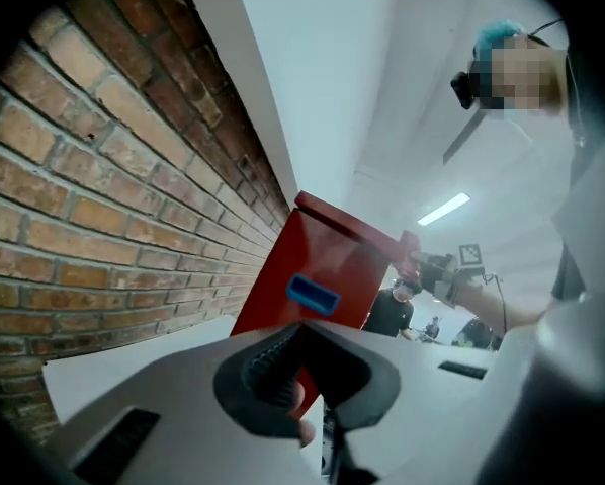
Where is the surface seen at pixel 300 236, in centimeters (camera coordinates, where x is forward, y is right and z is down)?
(24.3, -0.2, -1.0)

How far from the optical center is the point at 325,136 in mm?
535

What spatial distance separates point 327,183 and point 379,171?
5.896 feet

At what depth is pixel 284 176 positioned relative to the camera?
20.42 inches

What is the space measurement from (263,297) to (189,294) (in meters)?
0.396

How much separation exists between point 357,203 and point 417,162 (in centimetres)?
137.3

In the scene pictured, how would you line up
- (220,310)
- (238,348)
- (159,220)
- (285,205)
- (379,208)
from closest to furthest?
(238,348)
(159,220)
(220,310)
(285,205)
(379,208)

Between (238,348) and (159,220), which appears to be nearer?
(238,348)

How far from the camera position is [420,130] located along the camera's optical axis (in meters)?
1.262

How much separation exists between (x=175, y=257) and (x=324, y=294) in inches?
15.60

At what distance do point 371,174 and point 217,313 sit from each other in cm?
269.2

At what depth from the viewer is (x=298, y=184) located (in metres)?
0.536

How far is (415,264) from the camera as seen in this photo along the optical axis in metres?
0.374

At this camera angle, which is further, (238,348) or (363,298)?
(363,298)

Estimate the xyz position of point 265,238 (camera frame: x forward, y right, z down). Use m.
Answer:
(0.818, -0.201, -0.022)

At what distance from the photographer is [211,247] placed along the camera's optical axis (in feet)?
1.535

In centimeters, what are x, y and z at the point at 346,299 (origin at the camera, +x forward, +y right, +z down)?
(21.5, 6.6, 8.4)

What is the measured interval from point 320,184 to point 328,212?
2.028 ft

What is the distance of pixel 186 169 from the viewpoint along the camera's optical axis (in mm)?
276

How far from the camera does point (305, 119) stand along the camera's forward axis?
0.353m

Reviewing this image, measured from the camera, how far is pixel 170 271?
337mm

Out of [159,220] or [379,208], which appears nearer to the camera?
[159,220]

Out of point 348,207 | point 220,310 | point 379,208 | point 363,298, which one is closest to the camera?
point 363,298
